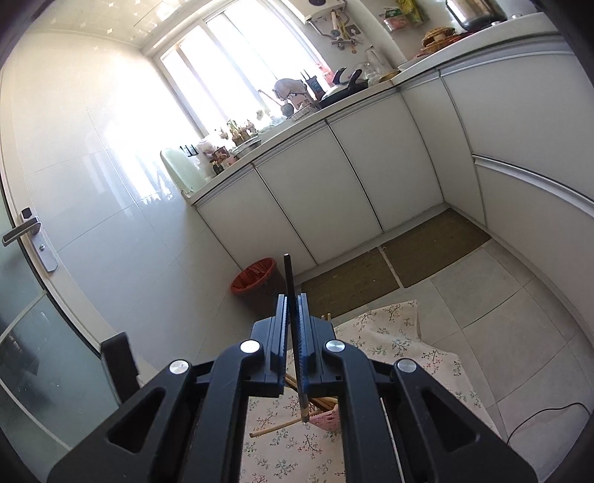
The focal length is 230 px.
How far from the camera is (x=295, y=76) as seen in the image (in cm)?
134.0

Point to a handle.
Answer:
(22, 230)

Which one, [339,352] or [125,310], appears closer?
[339,352]

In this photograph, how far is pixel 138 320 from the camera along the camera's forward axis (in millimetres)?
581

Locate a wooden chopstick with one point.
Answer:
(271, 429)

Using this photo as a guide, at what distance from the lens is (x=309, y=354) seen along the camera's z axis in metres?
0.076

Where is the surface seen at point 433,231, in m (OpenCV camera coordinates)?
(0.729, -0.073, 1.027)

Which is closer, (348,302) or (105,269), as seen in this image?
(105,269)

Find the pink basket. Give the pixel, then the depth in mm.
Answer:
(326, 418), 299 mm

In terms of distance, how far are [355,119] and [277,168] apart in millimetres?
431

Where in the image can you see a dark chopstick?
(288,275)

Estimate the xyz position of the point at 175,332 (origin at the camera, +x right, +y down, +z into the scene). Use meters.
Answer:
(-0.418, 0.309, 0.697)

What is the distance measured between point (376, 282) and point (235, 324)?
0.694 m

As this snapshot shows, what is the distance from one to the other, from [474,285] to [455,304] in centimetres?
11.4

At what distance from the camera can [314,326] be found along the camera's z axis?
0.304 feet

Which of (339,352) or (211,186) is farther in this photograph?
(211,186)

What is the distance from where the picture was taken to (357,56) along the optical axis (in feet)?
3.702

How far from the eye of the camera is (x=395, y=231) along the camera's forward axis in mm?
1155

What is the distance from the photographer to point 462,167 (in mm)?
687

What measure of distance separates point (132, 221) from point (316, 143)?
0.853 meters

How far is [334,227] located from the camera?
45.62 inches
